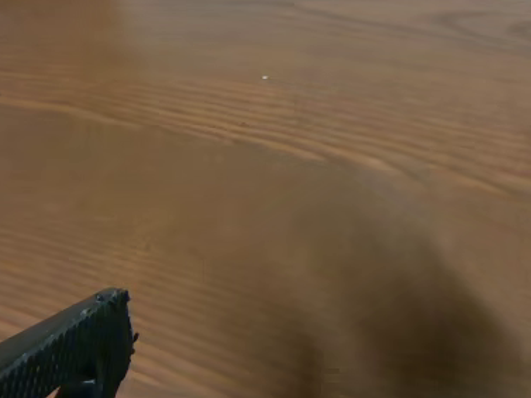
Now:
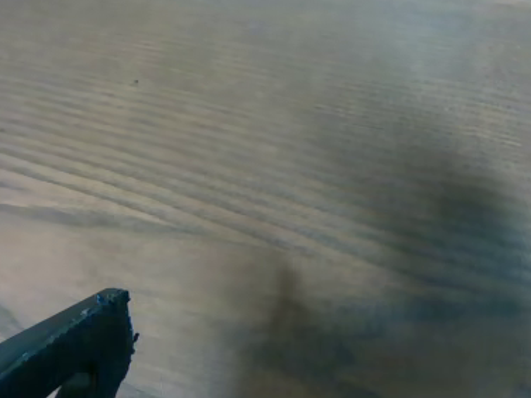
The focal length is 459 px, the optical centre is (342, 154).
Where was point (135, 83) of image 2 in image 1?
[147, 248]
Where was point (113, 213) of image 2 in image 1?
hidden
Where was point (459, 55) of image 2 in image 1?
[425, 232]
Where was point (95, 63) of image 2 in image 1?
[112, 228]
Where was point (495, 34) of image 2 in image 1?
[454, 214]
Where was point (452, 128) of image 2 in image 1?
[418, 301]
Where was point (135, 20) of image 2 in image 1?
[151, 188]
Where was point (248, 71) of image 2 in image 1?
[246, 240]
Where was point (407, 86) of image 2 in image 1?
[381, 260]
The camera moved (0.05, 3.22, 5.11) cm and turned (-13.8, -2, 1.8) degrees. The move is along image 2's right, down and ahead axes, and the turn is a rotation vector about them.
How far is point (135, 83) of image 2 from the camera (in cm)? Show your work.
Match in image 1: (147, 248)
Lens distortion: small
With the camera's turn undone = (147, 248) rotated by (13.8, 2, -1.8) degrees = (171, 141)
Parallax in y = 141 - 83 = 58 px
Pixels from centre = 141 - 154 = -13 px
Depth = (focal length * move down - pixels from centre * move ahead) / parallax = (459 * 3.22 - (-13) * 5.11) / 58 = (1477.98 - (-66.43)) / 58 = 1544.41 / 58 = 26.6 cm
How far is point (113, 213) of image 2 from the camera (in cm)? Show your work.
Match in image 1: hidden, so can't triangulate
Estimated depth ≈ 21.4 cm
